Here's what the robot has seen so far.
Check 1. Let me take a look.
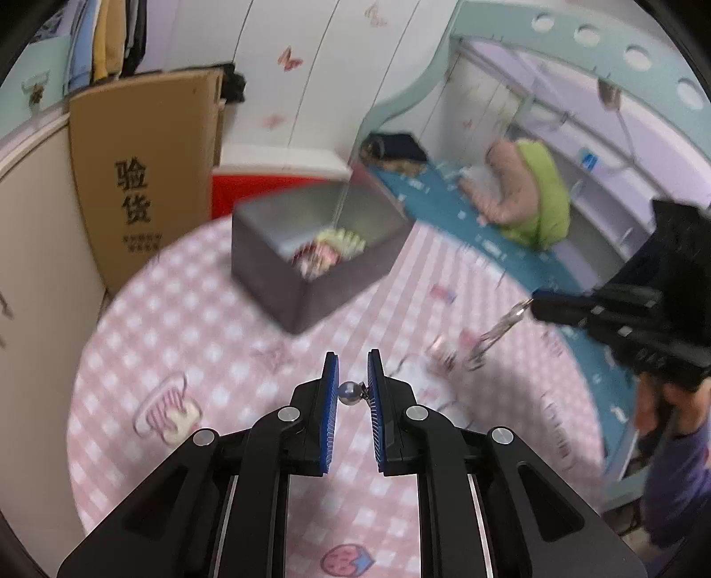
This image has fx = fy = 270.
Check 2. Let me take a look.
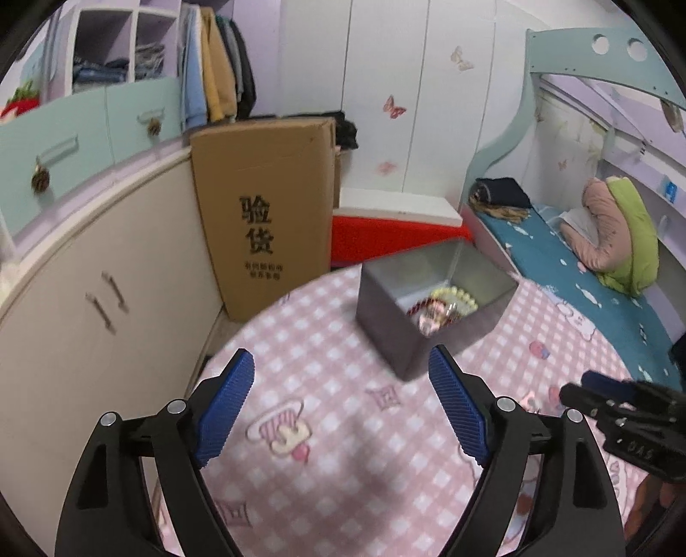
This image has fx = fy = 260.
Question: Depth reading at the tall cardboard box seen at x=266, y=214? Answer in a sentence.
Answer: It's about 824 millimetres away.

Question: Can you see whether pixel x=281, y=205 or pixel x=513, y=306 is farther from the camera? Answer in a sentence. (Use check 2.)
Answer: Pixel x=281, y=205 is deeper.

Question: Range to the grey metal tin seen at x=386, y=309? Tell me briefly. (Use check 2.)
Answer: Roughly 214 millimetres from the viewpoint.

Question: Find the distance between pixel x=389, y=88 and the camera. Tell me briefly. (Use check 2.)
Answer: Approximately 1085 millimetres.

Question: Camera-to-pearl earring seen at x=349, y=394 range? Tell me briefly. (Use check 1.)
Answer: Roughly 119 millimetres from the viewpoint.

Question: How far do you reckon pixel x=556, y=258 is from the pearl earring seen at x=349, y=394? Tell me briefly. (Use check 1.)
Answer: Roughly 1945 millimetres.

